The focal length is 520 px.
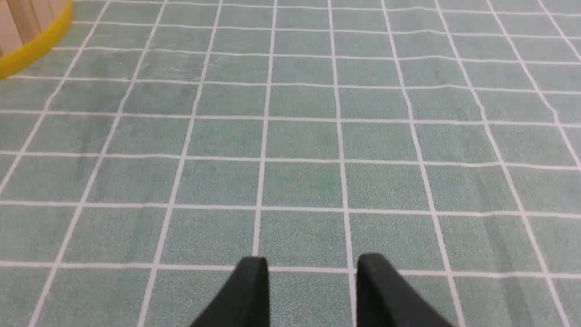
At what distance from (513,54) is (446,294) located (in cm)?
23.9

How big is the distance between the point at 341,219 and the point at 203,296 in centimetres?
8.4

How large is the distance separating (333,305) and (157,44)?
262 mm

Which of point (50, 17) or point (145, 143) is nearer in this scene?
point (145, 143)

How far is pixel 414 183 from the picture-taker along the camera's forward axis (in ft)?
1.00

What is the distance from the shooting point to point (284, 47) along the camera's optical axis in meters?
0.41

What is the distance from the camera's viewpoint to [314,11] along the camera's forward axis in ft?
1.50

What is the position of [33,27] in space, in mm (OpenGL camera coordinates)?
(-186, 98, -380)

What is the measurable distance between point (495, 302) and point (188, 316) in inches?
5.63

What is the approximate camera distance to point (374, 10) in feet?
1.51

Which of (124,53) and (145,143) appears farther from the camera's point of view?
(124,53)

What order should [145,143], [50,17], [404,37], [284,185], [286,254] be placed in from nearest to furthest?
[286,254] → [284,185] → [145,143] → [50,17] → [404,37]

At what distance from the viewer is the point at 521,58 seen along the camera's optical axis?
407 mm

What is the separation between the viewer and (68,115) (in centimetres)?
34.4

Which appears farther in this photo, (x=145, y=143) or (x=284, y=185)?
(x=145, y=143)

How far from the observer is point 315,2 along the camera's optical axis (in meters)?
0.47

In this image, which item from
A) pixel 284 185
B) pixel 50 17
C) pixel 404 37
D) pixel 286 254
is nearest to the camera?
pixel 286 254

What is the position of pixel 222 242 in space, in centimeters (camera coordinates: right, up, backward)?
(-3.5, -4.1, -27.1)

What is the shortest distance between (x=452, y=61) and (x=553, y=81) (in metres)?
0.07

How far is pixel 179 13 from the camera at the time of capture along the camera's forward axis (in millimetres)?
448

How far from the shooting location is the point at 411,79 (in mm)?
384

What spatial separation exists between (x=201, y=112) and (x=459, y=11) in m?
0.25

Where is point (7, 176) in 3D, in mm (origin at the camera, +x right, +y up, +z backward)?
(-162, -8, -302)
